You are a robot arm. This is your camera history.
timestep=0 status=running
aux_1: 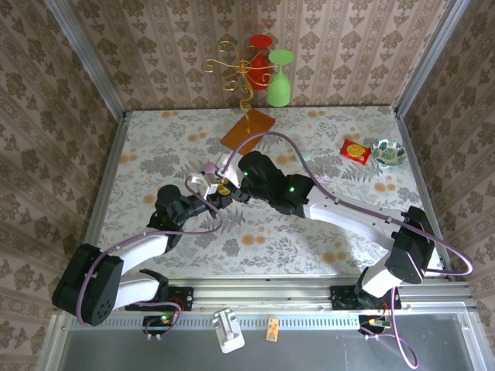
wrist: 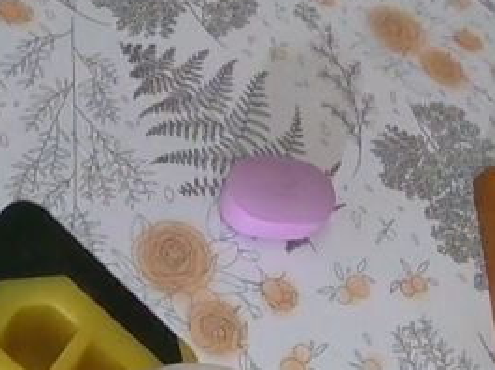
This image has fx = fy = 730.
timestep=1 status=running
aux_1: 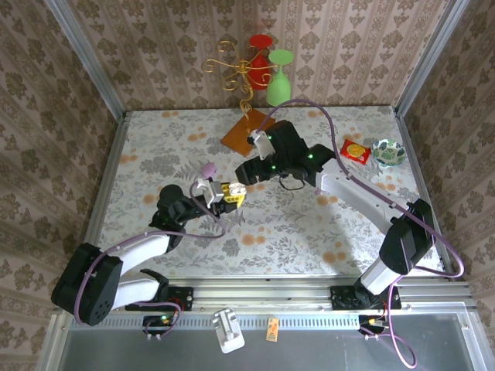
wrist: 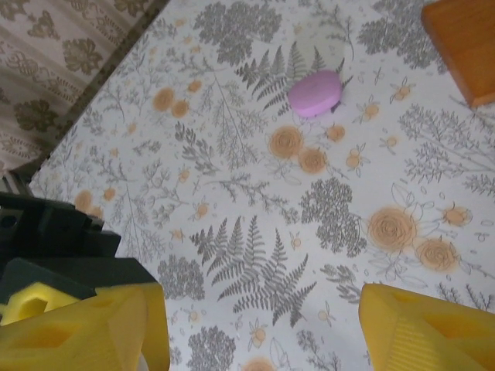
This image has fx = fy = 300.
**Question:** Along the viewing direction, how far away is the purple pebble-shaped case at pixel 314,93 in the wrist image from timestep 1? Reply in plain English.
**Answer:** The purple pebble-shaped case at pixel 314,93 in the wrist image from timestep 1 is at a depth of 326 mm.

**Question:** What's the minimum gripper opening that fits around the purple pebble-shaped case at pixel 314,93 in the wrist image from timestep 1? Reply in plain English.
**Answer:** The purple pebble-shaped case at pixel 314,93 in the wrist image from timestep 1 is approximately 59 mm in width.

